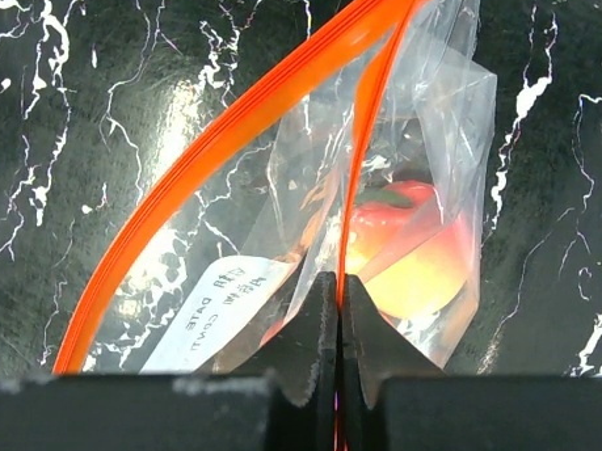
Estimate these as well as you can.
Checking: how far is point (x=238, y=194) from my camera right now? about 33.1 cm
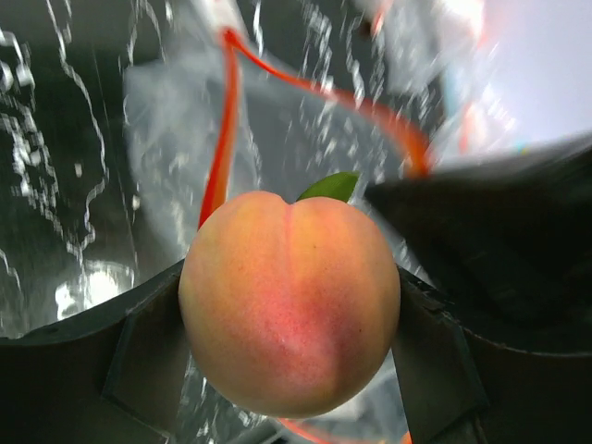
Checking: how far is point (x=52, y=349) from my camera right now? about 6.2 cm
